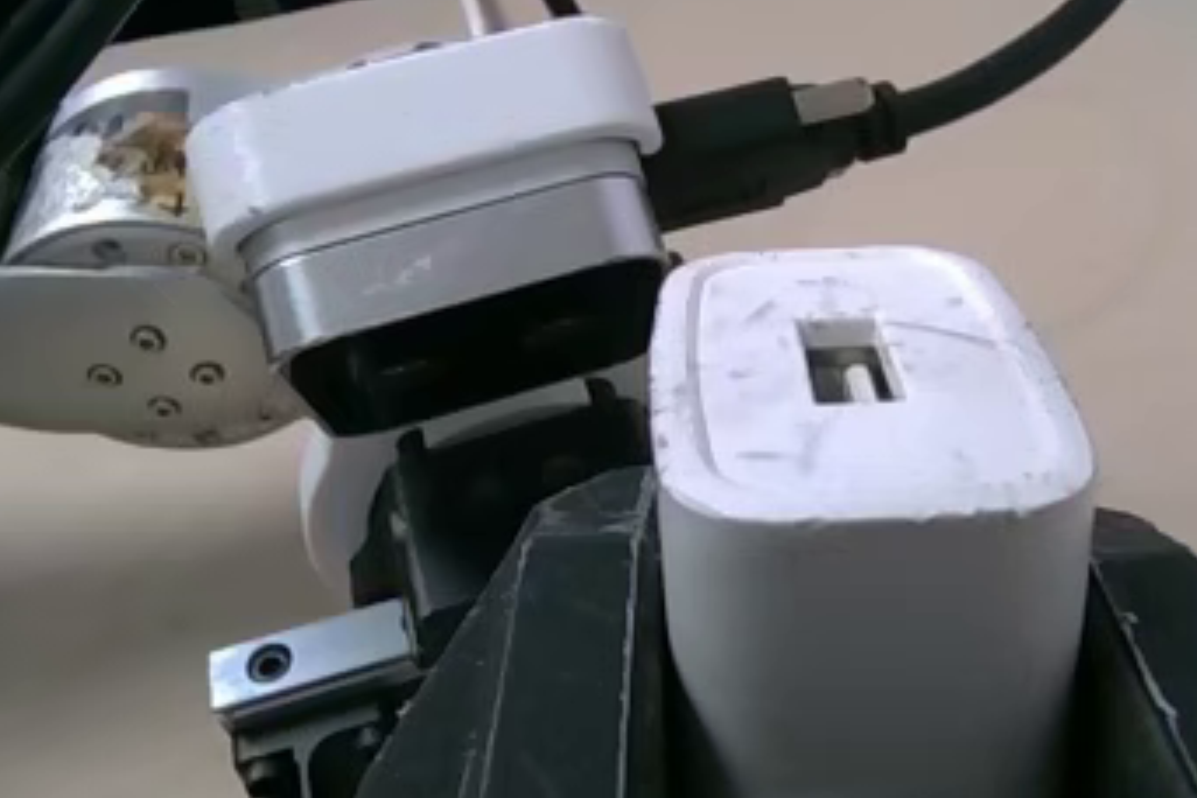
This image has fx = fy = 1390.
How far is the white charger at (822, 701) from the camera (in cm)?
7.0
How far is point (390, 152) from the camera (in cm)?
13.8
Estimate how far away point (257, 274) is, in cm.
14.0
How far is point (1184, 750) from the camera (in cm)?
6.4
